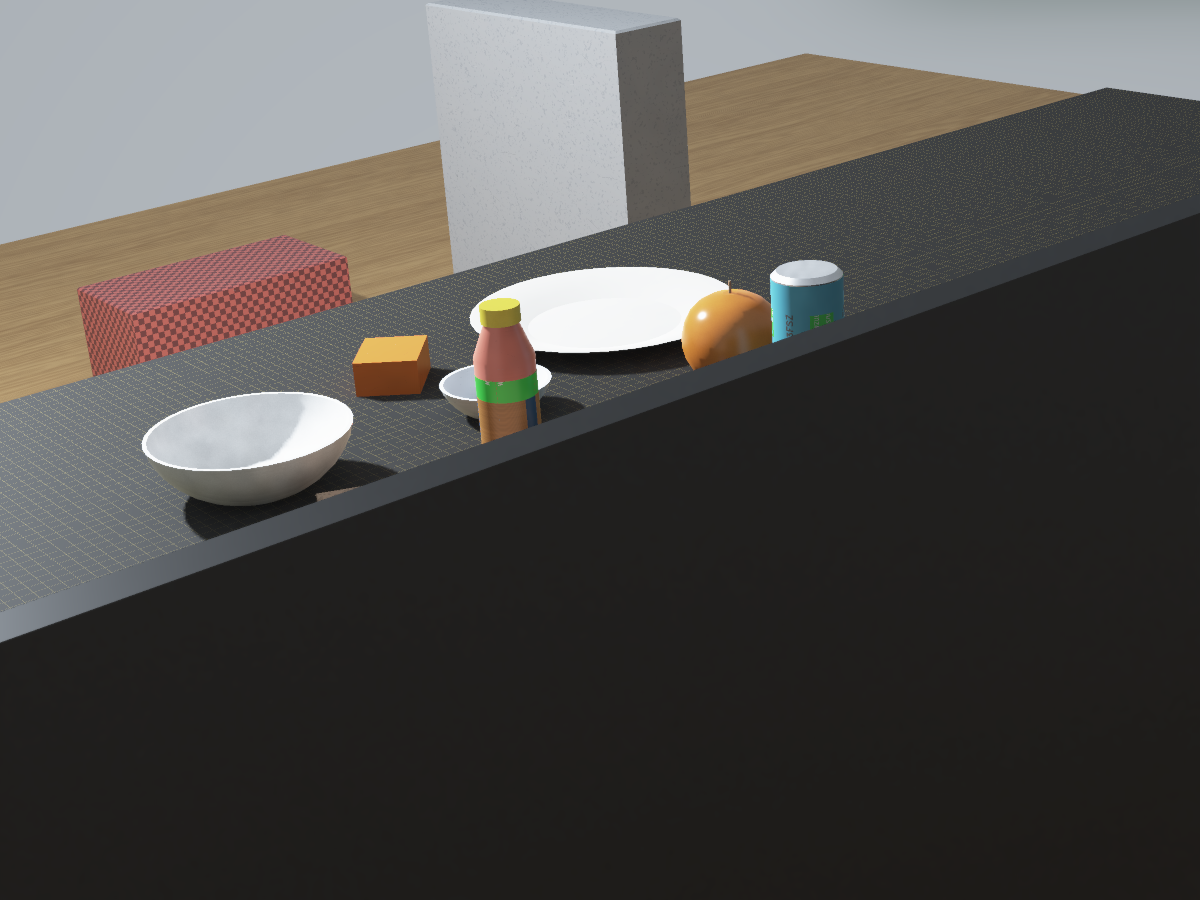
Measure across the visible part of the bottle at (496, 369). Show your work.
True size ≈ 4.4 cm
Edges: (474, 372), (535, 366)
Size in pixels = sqrt((535 - 474)^2 + (372 - 366)^2) = 61 px
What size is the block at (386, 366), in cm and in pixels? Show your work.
True size ≈ 6.5 cm
Edges: (353, 368), (429, 364)
Size in pixels = sqrt((429 - 353)^2 + (368 - 364)^2) = 76 px
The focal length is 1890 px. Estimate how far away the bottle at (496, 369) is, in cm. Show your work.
Depth = focal length * true size / size in pixels = 1890 * 4.4 / 61 = 136.3 cm
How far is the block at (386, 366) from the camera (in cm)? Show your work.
Depth = focal length * true size / size in pixels = 1890 * 6.5 / 76 = 161.6 cm
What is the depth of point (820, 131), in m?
6.34
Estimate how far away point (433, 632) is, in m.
0.68
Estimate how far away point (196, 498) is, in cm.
137.6
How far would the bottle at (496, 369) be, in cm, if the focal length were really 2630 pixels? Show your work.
Depth = focal length * true size / size in pixels = 2630 * 4.4 / 61 = 189.7 cm
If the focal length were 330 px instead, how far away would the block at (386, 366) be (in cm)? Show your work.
Depth = focal length * true size / size in pixels = 330 * 6.5 / 76 = 28.2 cm
